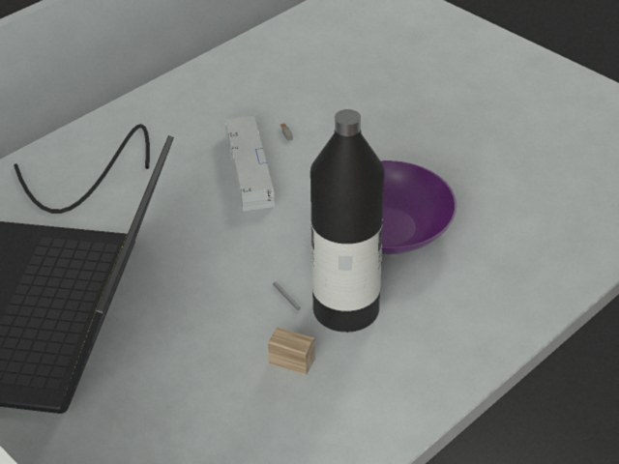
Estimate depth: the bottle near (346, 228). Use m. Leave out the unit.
1.33
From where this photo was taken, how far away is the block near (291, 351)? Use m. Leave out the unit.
1.38
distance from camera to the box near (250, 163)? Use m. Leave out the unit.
1.66
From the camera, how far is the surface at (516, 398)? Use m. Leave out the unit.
2.43
